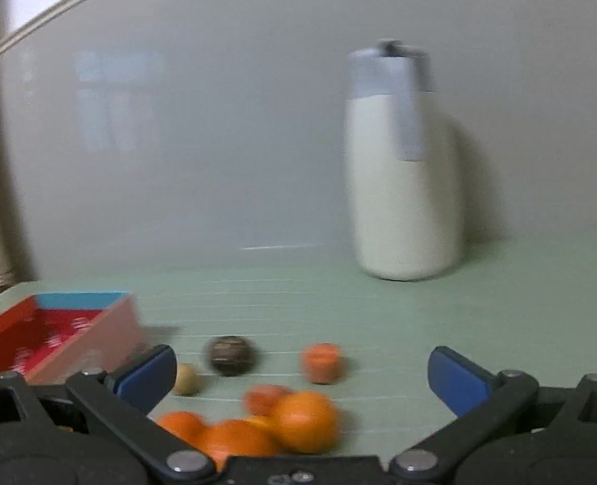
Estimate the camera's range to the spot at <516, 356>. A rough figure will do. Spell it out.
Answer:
Twenty-six centimetres
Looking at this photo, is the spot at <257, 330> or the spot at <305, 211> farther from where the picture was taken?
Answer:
The spot at <305, 211>
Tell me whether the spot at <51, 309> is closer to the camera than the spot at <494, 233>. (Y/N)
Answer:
Y
